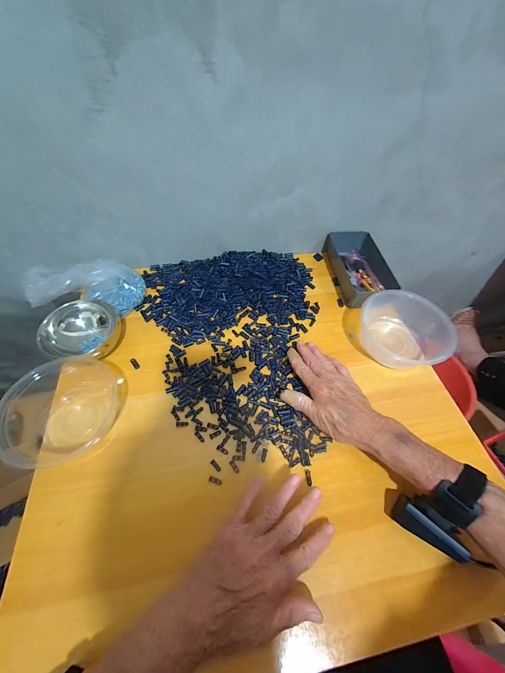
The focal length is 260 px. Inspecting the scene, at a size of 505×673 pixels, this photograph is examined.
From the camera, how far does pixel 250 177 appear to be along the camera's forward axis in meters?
0.433

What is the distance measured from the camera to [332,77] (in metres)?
0.348

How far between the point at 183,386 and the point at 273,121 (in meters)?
0.417

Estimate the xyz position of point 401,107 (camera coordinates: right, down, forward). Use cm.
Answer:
(22.5, -34.6, 38.8)

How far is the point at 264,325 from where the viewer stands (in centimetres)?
46.7

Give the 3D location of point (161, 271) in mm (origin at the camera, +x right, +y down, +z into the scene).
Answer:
(-189, -135, 533)

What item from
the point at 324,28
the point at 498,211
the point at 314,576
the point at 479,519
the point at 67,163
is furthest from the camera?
the point at 498,211

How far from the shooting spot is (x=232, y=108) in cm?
35.3

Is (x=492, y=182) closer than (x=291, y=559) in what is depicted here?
No

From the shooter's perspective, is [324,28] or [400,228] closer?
[324,28]

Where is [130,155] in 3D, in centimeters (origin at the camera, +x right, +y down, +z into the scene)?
(-17.5, -26.0, 36.9)

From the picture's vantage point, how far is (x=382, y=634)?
254 millimetres

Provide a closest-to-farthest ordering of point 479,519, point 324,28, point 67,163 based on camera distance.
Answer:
point 479,519
point 324,28
point 67,163

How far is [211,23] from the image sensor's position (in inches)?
11.20

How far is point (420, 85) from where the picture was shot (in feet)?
1.208

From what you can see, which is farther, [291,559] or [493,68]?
[493,68]

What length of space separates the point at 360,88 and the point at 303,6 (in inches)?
4.70

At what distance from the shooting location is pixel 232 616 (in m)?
0.229

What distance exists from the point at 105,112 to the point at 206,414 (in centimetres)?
41.8

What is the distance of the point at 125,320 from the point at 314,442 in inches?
14.73

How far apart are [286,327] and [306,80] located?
13.87 inches

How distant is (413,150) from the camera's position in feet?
1.447

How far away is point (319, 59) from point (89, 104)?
29.7cm
